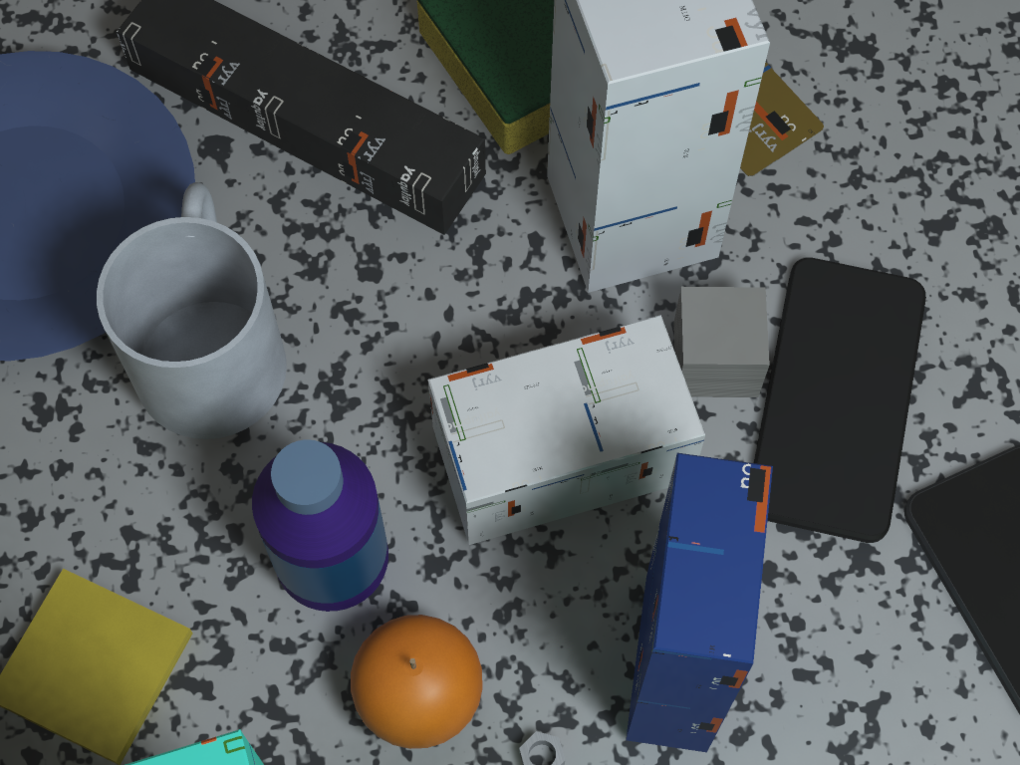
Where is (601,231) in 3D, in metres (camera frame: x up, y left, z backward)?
(0.074, -0.045, -0.870)

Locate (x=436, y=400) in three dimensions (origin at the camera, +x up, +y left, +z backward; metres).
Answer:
(-0.009, 0.035, -0.838)

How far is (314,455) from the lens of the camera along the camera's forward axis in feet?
2.516

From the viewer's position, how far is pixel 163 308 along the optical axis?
0.912m

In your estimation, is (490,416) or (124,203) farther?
(124,203)

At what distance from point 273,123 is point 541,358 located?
211 mm

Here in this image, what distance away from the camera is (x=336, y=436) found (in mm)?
900

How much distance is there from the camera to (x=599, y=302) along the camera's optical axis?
0.930 metres

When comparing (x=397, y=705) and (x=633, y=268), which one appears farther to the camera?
(x=633, y=268)

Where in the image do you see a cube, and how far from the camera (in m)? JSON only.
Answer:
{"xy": [722, 341], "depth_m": 0.875}

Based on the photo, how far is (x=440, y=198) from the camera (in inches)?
35.81

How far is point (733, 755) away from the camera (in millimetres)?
837

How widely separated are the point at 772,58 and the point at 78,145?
15.19 inches

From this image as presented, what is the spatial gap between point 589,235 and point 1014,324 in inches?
9.13

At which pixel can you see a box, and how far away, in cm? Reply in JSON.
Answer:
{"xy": [700, 602], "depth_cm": 68.7}

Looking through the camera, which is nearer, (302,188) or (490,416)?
(490,416)

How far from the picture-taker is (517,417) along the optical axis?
0.835 m

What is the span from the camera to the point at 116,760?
82.7 centimetres

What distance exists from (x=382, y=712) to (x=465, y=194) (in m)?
0.290
